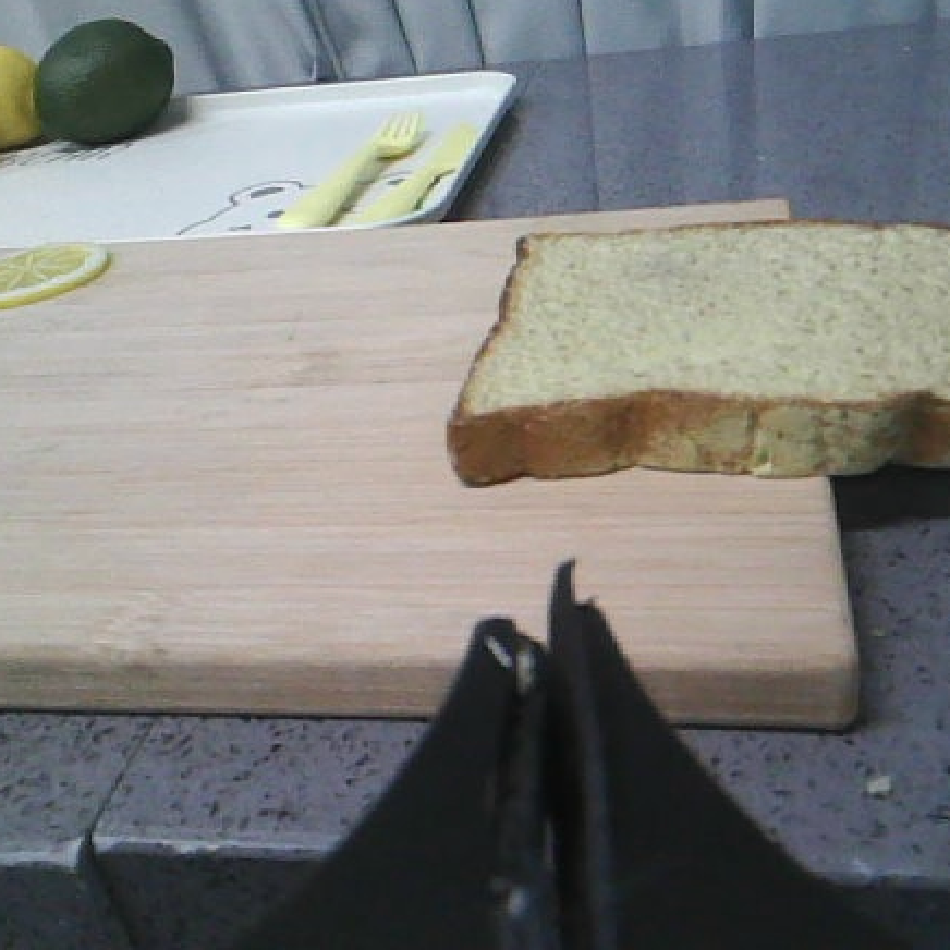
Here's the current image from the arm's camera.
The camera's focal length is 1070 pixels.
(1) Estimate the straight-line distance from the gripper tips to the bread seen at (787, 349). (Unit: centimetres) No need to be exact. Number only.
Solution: 16
